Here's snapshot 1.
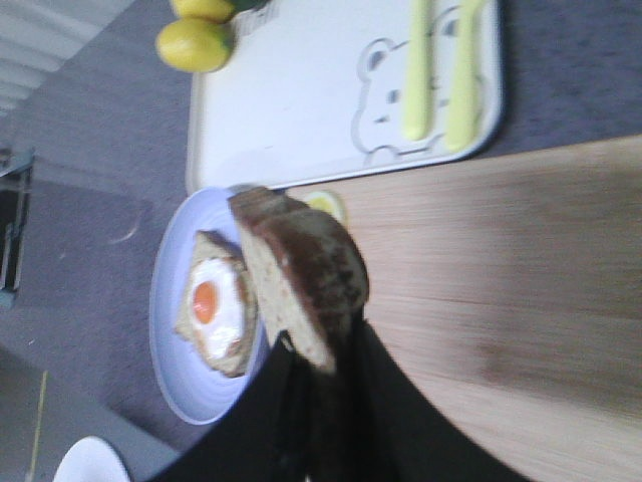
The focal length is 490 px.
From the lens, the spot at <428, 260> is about 31 centimetres away.
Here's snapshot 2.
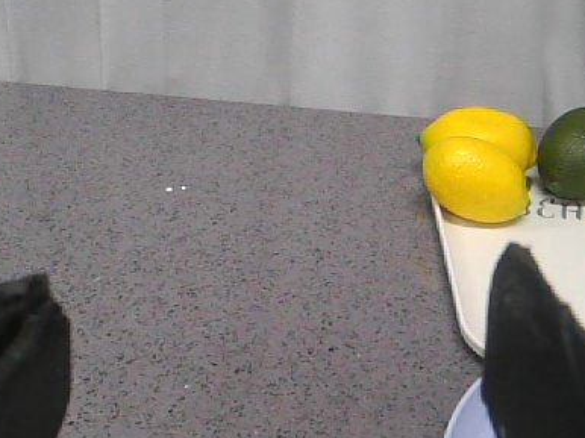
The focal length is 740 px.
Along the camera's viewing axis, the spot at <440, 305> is 48 centimetres out.
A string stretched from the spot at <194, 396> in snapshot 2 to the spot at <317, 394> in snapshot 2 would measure 7 centimetres.
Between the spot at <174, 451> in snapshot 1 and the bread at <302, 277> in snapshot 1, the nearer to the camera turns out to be the bread at <302, 277> in snapshot 1.
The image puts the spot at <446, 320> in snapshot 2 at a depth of 47 centimetres.
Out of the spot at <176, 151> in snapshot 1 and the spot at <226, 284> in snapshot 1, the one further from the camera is the spot at <176, 151> in snapshot 1.
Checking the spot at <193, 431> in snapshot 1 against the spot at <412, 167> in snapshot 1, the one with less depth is the spot at <412, 167> in snapshot 1.
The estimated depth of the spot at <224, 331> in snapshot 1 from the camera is 42 centimetres.
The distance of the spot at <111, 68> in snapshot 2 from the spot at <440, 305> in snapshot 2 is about 41 centimetres.
